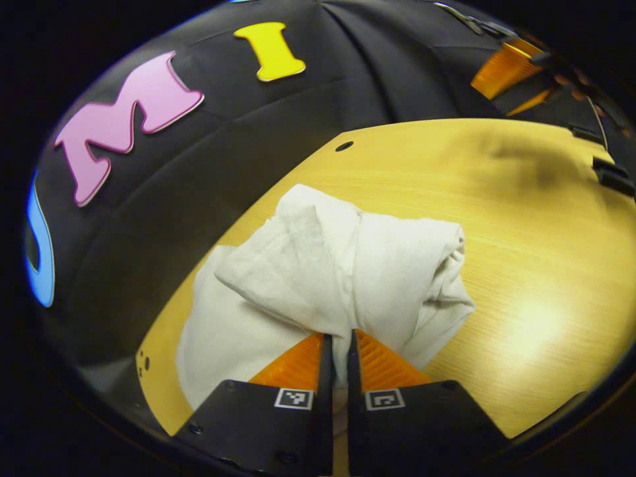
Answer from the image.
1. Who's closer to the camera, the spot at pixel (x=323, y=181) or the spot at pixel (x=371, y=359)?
the spot at pixel (x=371, y=359)
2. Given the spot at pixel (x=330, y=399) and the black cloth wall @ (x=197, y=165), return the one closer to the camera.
the spot at pixel (x=330, y=399)
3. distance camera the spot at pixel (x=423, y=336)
4 inches
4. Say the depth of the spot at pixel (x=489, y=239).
6 inches
